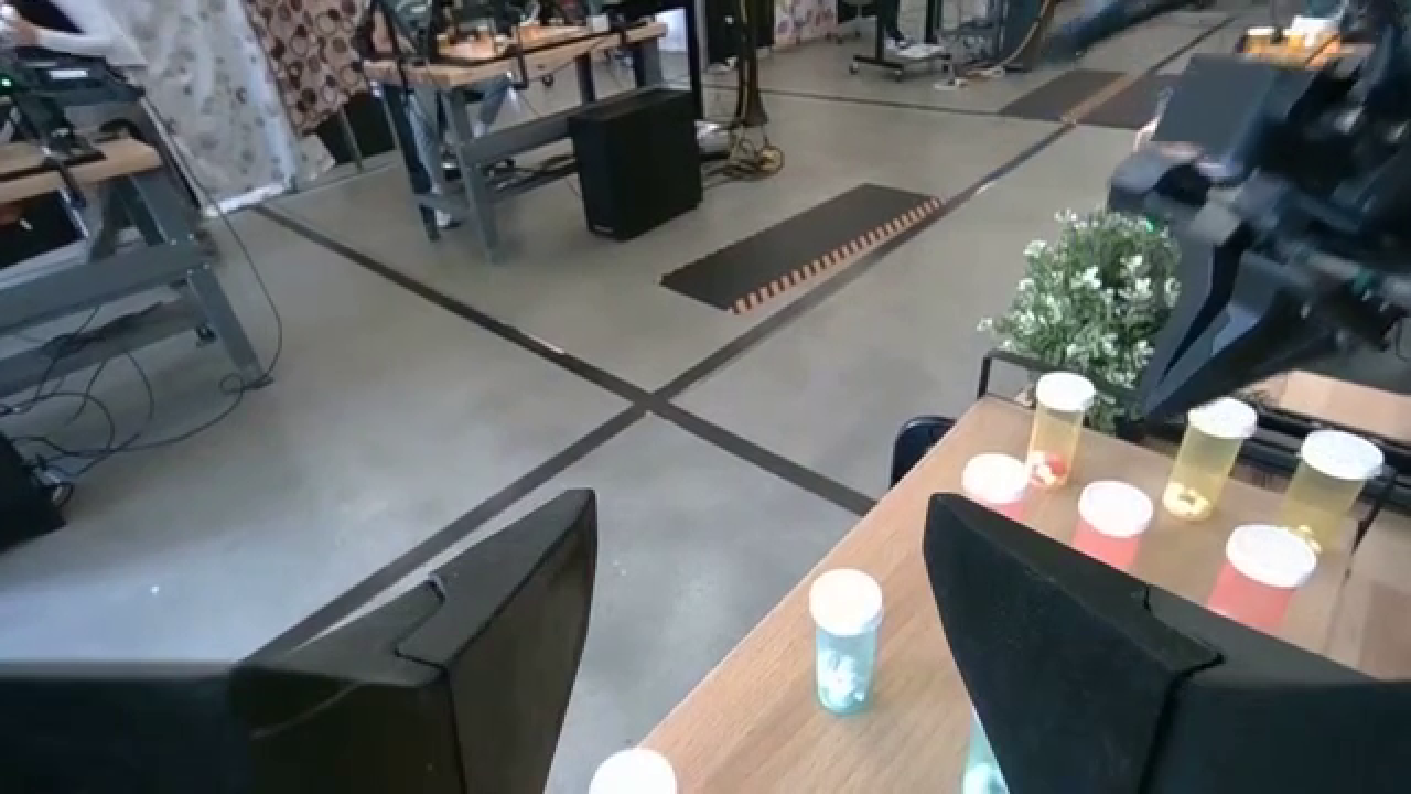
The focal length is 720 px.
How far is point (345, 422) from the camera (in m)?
2.29
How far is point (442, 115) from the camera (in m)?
3.32
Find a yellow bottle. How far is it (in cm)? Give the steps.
Position in the image: (1222, 422)
Edges: (1182, 445), (1229, 469)
Apparent span = sqrt((1229 - 1182)^2 + (469 - 445)^2) = 53 px
True span ≈ 2.5 cm
Depth = focal length * true span / apparent span = 720 * 2.5 / 53 = 34.0 cm
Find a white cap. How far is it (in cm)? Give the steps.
Position in the image: (845, 594)
Edges: (810, 603), (880, 603)
Apparent span = 880 - 810 = 70 px
True span ≈ 2.7 cm
Depth = focal length * true span / apparent span = 720 * 2.7 / 70 = 27.8 cm
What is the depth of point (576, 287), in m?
2.96
